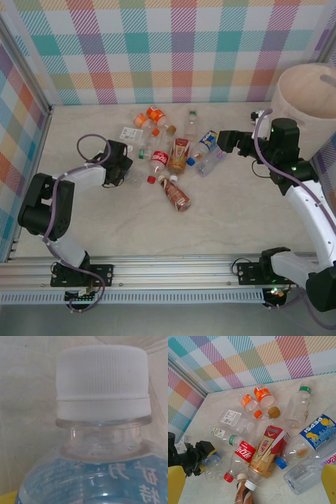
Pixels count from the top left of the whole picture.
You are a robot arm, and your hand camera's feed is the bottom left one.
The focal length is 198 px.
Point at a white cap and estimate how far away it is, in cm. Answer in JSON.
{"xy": [101, 381], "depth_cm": 6.8}
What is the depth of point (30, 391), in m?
0.096
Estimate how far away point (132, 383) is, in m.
0.072
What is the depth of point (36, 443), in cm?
10.0
